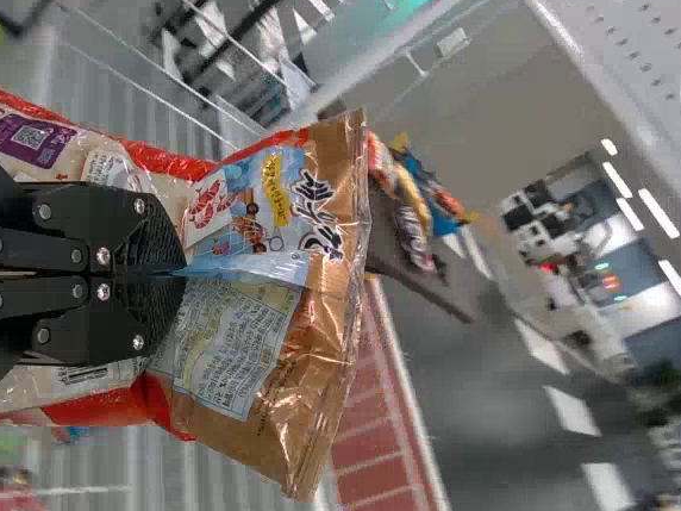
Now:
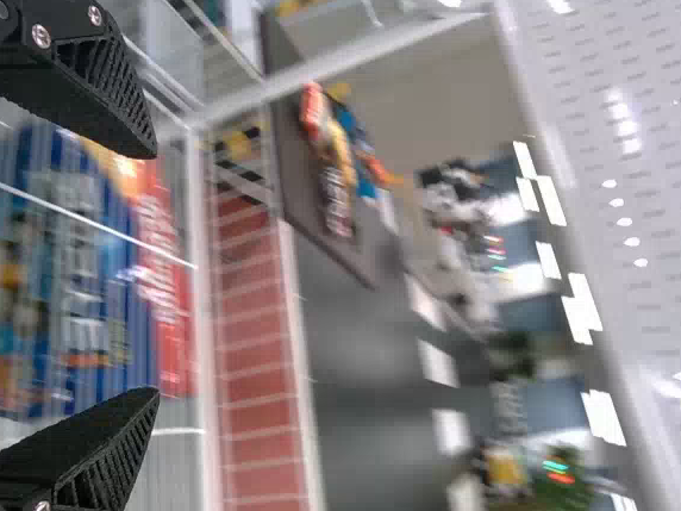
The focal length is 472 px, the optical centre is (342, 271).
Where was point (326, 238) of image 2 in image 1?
[412, 274]
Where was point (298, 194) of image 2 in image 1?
[375, 236]
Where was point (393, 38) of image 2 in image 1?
[410, 18]
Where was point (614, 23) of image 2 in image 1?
out of view
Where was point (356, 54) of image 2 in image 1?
[381, 42]
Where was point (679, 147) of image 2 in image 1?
out of view
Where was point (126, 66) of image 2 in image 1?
moved
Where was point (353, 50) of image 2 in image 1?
[377, 40]
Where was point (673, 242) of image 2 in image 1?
out of view
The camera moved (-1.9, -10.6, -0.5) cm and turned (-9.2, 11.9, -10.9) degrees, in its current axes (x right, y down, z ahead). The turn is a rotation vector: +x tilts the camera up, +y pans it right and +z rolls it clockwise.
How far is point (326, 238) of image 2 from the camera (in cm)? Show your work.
Same point in image 1: (412, 274)
Lens distortion: small
Without the rotation = (412, 274) rotated by (9.2, -11.9, 10.9) degrees = (319, 202)
Parallax in y = 202 - 238 = -36 px
Pixels from centre = 202 - 271 = -69 px
Depth = (focal length × move down - pixels from centre × move ahead) / parallax = (472 × (-10.6) - (-69) × (-0.5)) / (-36) = (-5003.2 - 34.5) / (-36) = -5037.7 / (-36) = 139.9 cm
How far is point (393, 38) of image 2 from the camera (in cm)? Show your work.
Same point in image 1: (410, 18)
Lens distortion: small
Without the rotation = (410, 18) rotated by (9.2, -11.9, 10.9) degrees = (372, -73)
Parallax in y = -73 - 38 = -111 px
Pixels from centre = -73 - 271 = -344 px
Depth = (focal length × move down - pixels from centre × move ahead) / parallax = (472 × (-10.6) - (-344) × (-0.5)) / (-111) = (-5003.2 - 172) / (-111) = -5175.2 / (-111) = 46.6 cm
